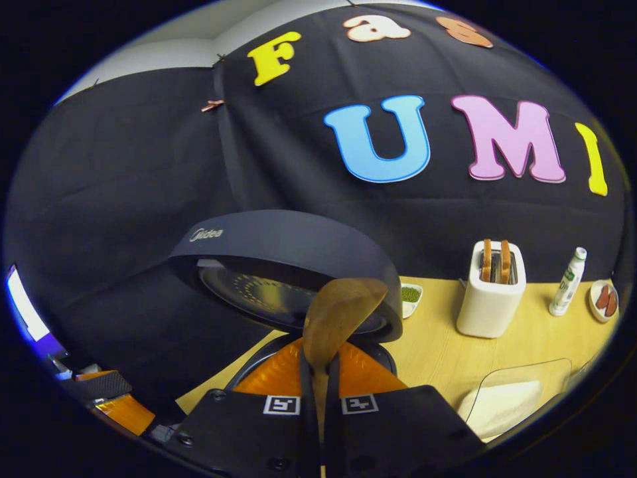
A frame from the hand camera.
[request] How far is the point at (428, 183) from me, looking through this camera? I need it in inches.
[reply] 22.0in
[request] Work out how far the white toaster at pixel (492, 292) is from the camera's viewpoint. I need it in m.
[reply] 0.283m
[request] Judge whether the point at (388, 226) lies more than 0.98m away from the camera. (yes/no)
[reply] no
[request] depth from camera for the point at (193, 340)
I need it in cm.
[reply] 69.2cm
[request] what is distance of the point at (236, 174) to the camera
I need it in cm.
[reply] 87.6cm
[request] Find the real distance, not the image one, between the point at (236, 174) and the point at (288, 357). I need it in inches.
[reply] 37.1in
